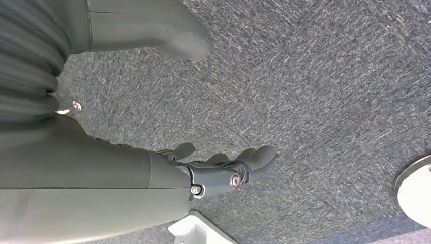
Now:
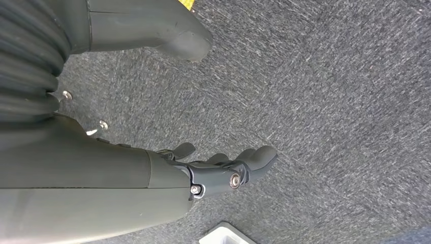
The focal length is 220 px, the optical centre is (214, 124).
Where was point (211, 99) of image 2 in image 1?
[190, 89]
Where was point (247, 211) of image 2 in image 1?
[217, 201]
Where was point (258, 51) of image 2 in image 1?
[239, 47]
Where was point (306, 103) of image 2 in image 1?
[281, 102]
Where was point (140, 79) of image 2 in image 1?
[118, 62]
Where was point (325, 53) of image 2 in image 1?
[301, 56]
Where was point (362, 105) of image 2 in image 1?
[331, 109]
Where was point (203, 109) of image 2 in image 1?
[181, 99]
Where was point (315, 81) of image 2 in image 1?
[291, 82]
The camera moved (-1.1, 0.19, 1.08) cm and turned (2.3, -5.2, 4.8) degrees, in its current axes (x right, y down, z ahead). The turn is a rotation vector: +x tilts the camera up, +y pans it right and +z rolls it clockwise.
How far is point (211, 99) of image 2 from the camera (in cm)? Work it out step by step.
Same point in image 1: (190, 89)
Lens distortion: small
With the camera's turn undone = (190, 89) rotated by (-2.3, 5.2, -4.8) degrees = (208, 99)
Disparity in x = 208 - 211 = -3 px, too small to triangulate
Depth: about 67.4 cm
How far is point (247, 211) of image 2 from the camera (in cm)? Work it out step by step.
Same point in image 1: (217, 201)
Lens distortion: small
With the camera's turn undone = (217, 201) rotated by (-2.3, 5.2, -4.8) degrees = (244, 210)
Disparity in x = 244 - 247 = -3 px, too small to triangulate
Depth: about 86.3 cm
